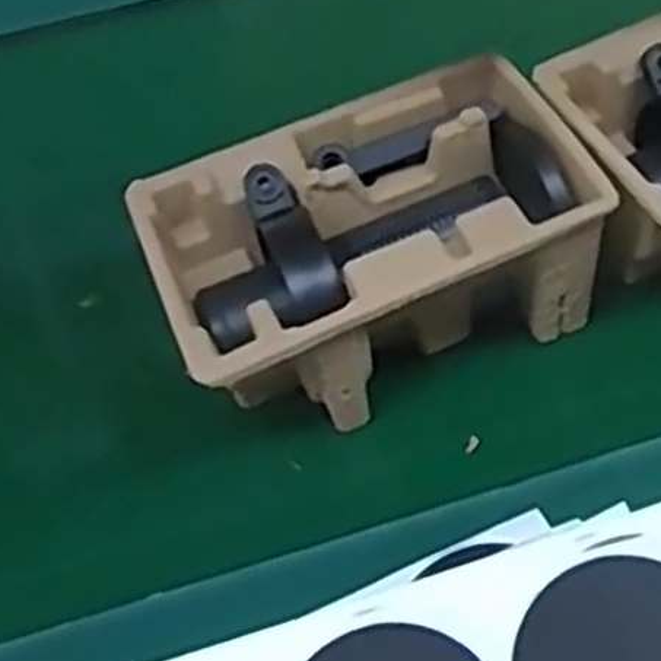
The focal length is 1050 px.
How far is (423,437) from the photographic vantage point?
0.569m

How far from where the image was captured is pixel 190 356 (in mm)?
500

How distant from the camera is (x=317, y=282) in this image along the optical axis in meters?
0.535

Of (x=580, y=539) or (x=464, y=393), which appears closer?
(x=580, y=539)

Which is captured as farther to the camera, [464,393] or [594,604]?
[464,393]

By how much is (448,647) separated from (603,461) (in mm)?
153

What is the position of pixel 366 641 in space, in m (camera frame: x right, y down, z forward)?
(0.016, 0.128, 0.439)

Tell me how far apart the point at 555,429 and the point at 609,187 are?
0.438ft

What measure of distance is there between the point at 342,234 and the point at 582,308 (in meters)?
0.141

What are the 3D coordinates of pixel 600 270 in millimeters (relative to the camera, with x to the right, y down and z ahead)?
(148, -33, 558)

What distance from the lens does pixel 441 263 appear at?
50.3 centimetres

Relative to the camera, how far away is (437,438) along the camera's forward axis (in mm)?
567

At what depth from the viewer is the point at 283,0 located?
3.011 ft

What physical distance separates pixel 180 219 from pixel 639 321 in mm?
265

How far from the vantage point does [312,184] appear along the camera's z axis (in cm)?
55.2

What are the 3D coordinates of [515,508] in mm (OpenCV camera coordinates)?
(95, 90, 527)

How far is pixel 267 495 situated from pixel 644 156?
28.1cm

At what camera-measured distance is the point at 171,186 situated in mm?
568

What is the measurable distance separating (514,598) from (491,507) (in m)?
0.095

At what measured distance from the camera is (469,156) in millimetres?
571
